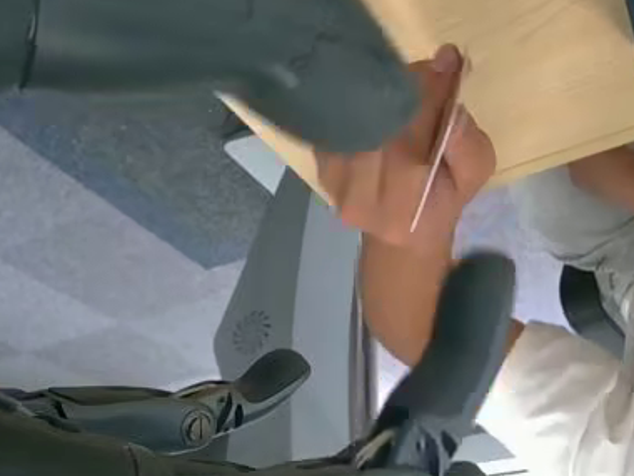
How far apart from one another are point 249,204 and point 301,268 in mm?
510

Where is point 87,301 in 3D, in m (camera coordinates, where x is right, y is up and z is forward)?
(-0.689, -0.196, 2.214)

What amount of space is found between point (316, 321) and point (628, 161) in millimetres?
825

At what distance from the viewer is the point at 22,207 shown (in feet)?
6.033

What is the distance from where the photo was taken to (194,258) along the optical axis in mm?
2014

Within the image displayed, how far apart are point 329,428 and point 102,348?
142.0cm

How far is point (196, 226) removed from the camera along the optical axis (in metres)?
1.890

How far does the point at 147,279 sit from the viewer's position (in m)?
2.102

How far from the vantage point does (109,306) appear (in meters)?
2.236

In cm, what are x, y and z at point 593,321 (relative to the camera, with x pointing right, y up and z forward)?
(36.2, -10.9, 91.1)

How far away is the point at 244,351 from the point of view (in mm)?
1300

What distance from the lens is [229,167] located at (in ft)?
5.605

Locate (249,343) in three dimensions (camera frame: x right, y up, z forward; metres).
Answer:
(-0.120, -0.192, 1.304)

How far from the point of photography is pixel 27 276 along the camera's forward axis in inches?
82.68

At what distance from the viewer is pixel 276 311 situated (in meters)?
1.311

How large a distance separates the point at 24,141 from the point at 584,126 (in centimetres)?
139.3

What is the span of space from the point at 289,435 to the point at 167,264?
99.4 cm
